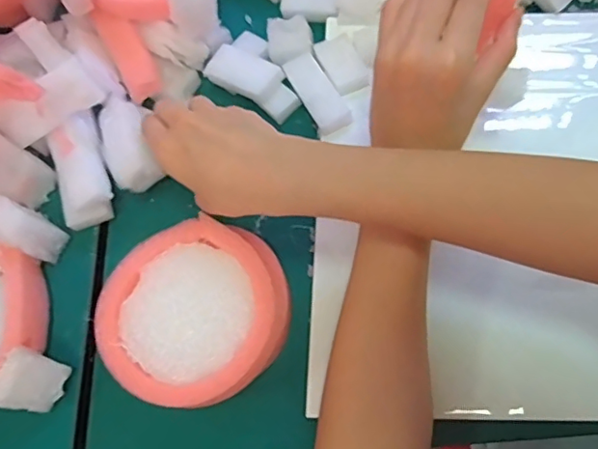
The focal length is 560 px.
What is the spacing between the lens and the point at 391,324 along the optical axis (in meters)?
0.297

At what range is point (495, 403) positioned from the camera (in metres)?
0.324

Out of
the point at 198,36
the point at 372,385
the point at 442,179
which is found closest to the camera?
the point at 442,179

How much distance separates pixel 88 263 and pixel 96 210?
37 millimetres

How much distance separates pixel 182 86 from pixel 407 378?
272 millimetres

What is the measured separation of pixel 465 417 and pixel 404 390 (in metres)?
0.055

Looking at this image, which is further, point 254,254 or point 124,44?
point 124,44

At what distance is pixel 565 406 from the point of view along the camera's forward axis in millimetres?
317

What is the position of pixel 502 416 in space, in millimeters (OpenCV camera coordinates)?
(121, 114, 321)

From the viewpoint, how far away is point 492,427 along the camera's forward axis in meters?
0.321

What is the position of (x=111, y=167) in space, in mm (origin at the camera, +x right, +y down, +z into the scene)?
(-123, -38, 394)

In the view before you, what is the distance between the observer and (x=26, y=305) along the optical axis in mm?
372

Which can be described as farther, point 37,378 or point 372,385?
point 37,378

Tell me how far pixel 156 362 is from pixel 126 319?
0.032m

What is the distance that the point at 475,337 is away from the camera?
0.336m

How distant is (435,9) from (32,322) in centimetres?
30.2

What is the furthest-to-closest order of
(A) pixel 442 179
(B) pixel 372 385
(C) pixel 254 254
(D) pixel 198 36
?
1. (D) pixel 198 36
2. (C) pixel 254 254
3. (B) pixel 372 385
4. (A) pixel 442 179

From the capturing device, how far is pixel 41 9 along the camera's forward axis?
0.480 metres

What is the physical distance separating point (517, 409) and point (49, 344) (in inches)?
11.47

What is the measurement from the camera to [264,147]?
29.7 centimetres

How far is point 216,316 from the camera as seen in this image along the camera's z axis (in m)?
0.332

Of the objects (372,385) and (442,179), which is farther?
(372,385)

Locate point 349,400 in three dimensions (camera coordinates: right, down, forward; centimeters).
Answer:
(2.8, 9.4, 30.1)
